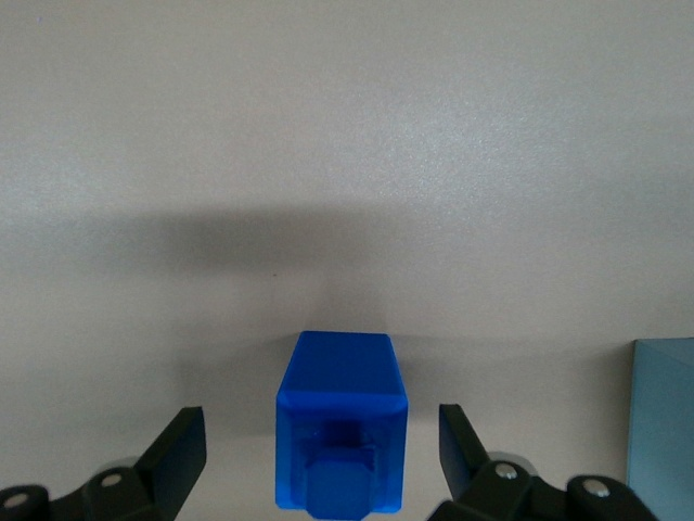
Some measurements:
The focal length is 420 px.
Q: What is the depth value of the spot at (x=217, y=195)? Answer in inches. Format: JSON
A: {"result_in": 8.0}
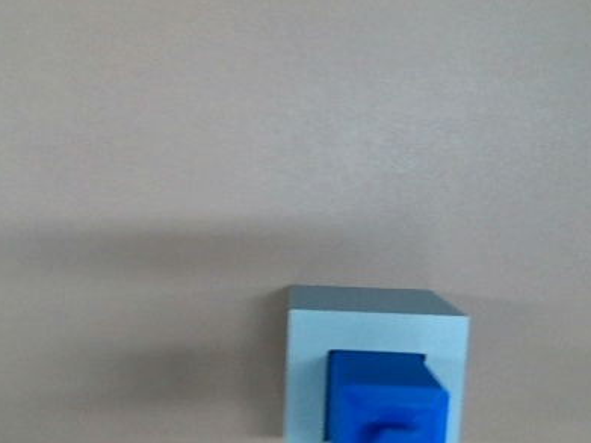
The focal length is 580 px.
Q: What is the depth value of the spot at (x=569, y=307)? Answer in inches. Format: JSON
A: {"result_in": 14.9}
